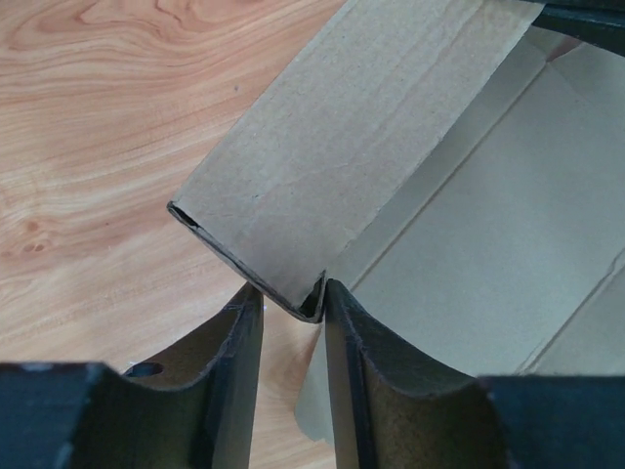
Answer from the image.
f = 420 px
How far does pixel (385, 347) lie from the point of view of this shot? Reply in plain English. The distance between the lens and pixel (385, 347) is 8.9cm.
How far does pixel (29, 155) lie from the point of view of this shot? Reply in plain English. The distance between the lens and pixel (29, 155) is 20.6cm.
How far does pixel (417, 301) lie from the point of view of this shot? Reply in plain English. The distance between the lens and pixel (417, 301) is 20.9cm.
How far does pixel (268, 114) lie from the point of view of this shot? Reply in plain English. The distance between the lens and pixel (268, 114) is 12.1cm.
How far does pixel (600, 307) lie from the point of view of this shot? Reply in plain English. The distance between the lens and pixel (600, 307) is 21.2cm.
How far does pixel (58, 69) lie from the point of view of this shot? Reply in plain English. The distance between the lens and pixel (58, 69) is 21.0cm.
